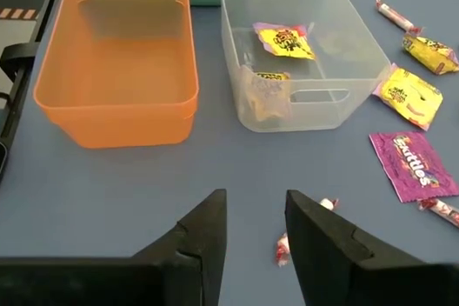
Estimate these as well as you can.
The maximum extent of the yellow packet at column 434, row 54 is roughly 8.0 centimetres.
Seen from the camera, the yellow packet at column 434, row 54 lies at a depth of 37.8 centimetres.
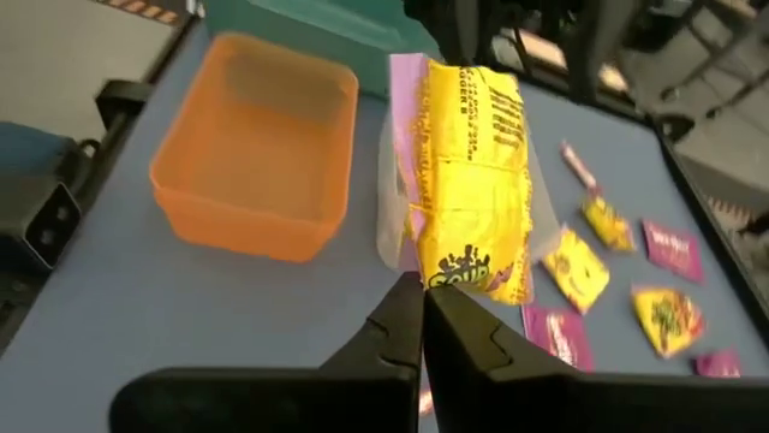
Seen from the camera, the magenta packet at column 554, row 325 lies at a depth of 36.7 centimetres.
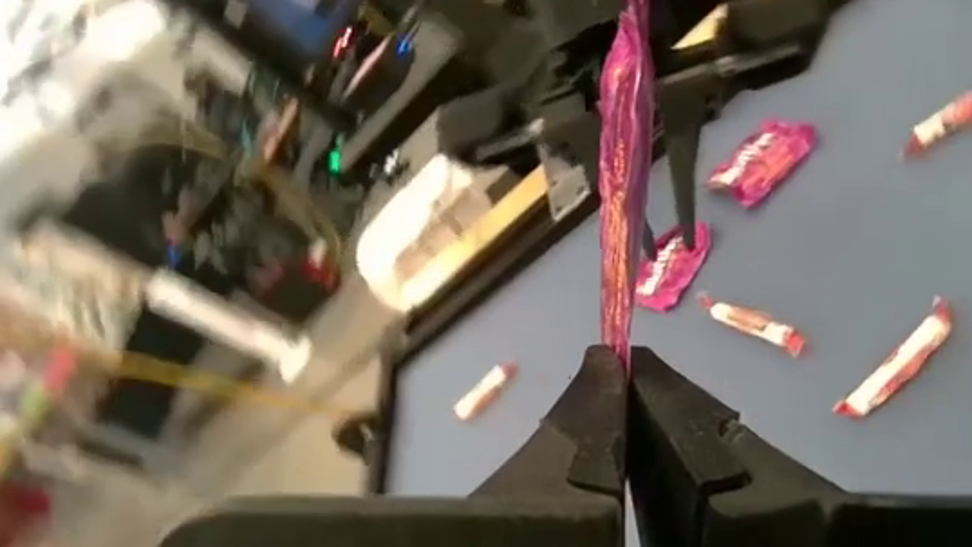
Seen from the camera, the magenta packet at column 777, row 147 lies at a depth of 46.8 centimetres.
